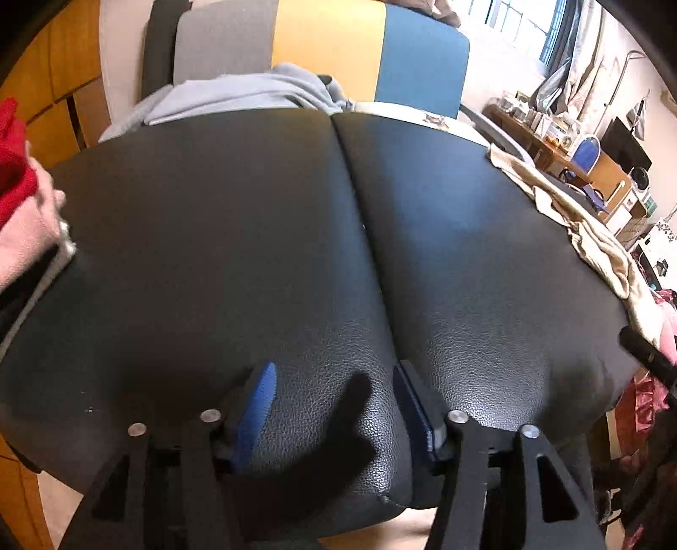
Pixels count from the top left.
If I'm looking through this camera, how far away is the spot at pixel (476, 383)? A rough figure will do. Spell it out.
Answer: five inches
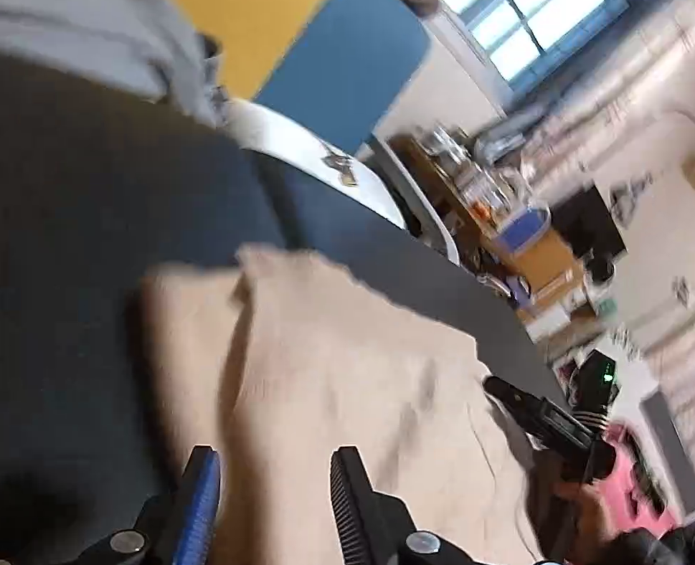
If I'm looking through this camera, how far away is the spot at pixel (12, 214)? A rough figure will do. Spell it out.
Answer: seven inches
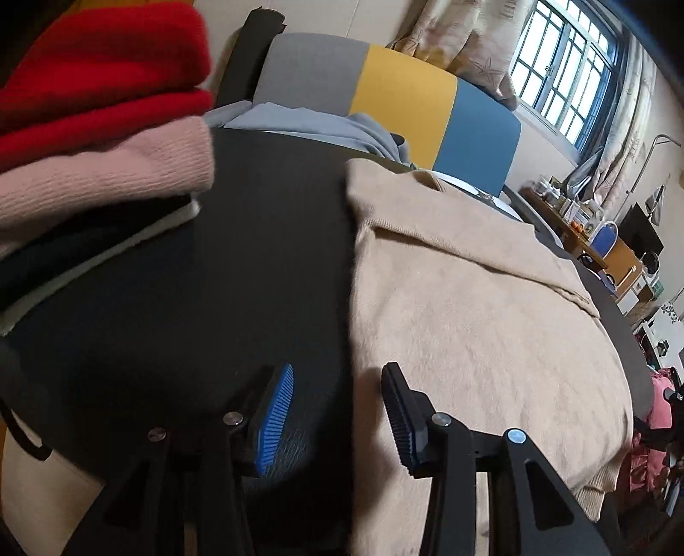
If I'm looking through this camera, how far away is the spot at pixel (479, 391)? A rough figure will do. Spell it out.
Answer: six inches
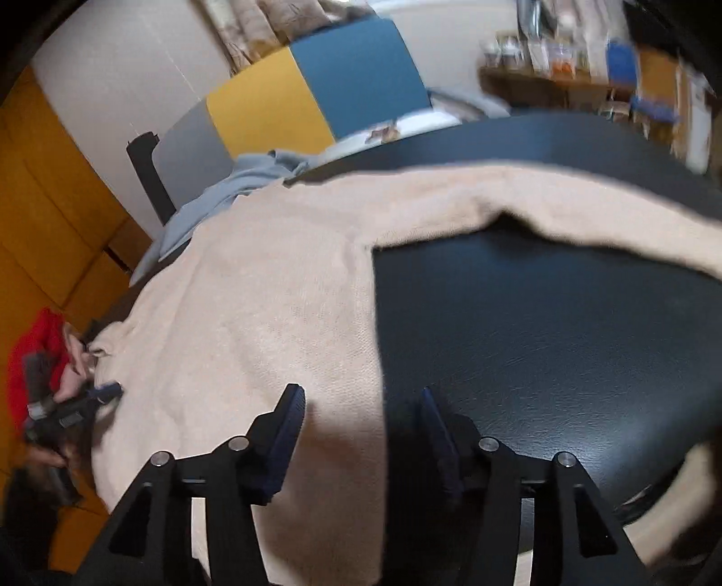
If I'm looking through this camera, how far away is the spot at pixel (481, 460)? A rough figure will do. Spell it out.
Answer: three inches
